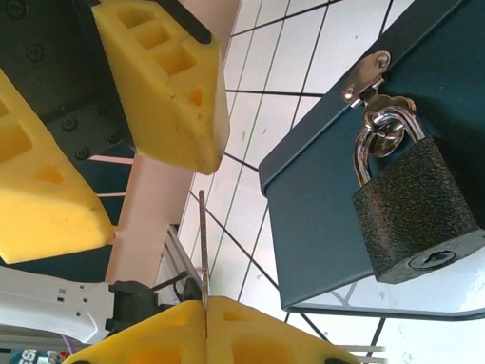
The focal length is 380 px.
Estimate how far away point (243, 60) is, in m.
0.604
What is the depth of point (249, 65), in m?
0.579
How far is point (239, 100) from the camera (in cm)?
59.3
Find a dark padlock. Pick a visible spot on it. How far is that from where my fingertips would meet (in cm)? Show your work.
Where the fingertips would meet: at (204, 319), depth ≈ 9.3 cm
Dark padlock: at (421, 219), depth ≈ 9.1 cm
Ahead = object depth - fingertip depth = 9.1 - 9.3 = -0.2 cm
Right of the fingertips ≈ 5.3 cm
Down from the fingertips ≈ -2.5 cm
Straight-line distance = √(ahead² + right² + down²) = √((-0.2)² + 5.3² + (-2.5)²) = 5.9 cm
